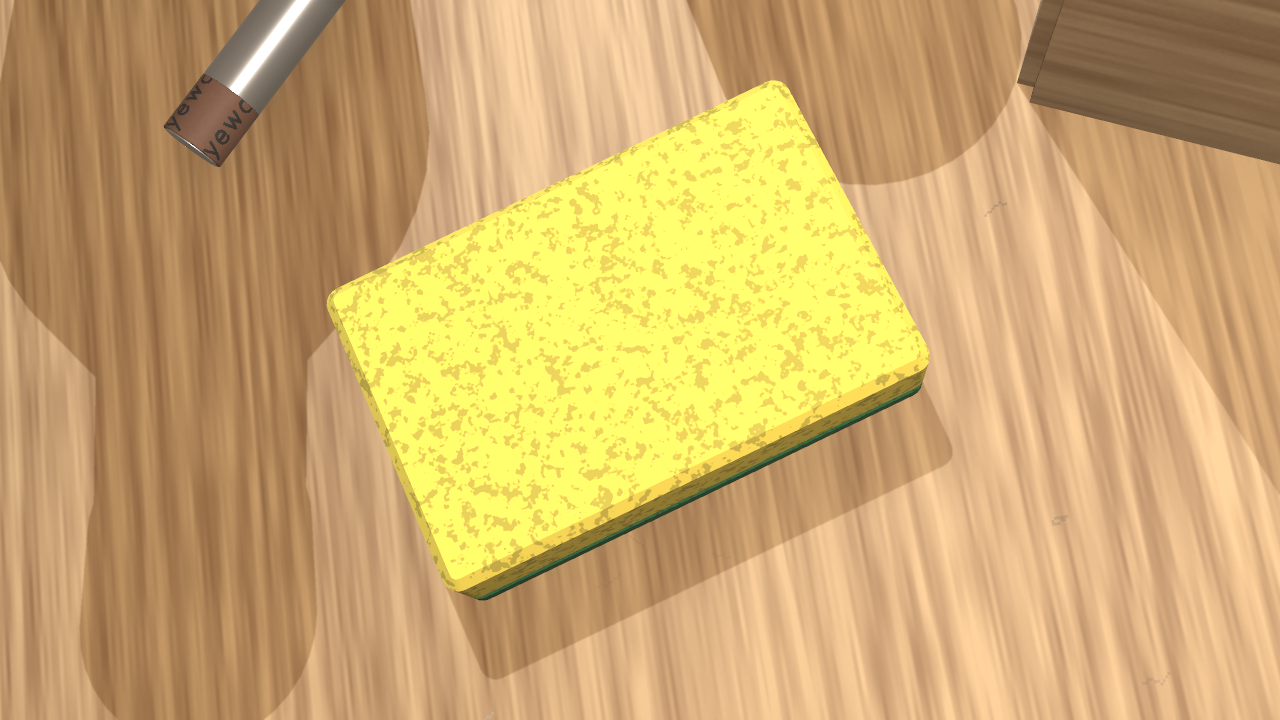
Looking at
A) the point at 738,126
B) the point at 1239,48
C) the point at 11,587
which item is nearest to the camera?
the point at 1239,48

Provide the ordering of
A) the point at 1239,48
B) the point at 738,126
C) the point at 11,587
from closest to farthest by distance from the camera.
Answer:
the point at 1239,48 < the point at 738,126 < the point at 11,587

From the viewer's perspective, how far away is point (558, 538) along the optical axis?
0.28 m

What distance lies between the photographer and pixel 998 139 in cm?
31.2

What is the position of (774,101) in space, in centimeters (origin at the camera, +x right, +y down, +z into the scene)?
(2.6, -5.0, 29.3)

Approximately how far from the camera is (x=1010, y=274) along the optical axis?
305mm

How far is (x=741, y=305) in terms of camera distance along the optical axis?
0.934 ft

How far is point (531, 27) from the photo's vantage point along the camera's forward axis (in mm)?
330

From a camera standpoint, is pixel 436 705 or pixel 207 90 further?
pixel 207 90

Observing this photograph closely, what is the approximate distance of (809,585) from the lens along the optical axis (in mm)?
295

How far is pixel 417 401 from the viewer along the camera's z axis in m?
0.29

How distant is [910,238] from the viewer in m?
0.31

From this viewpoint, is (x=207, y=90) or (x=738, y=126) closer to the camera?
(x=738, y=126)

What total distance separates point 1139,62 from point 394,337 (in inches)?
5.89

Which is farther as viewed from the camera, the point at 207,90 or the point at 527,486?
the point at 207,90

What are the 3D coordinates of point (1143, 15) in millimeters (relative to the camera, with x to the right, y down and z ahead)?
(88, -60, 266)

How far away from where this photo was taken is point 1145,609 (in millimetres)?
287

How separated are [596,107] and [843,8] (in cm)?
5.7

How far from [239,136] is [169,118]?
0.01 meters

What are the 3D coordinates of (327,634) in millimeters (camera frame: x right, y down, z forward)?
(-63, 55, 304)

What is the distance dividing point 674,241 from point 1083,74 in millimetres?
86

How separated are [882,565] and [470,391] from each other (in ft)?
0.28

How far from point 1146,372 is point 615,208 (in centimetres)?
10.9
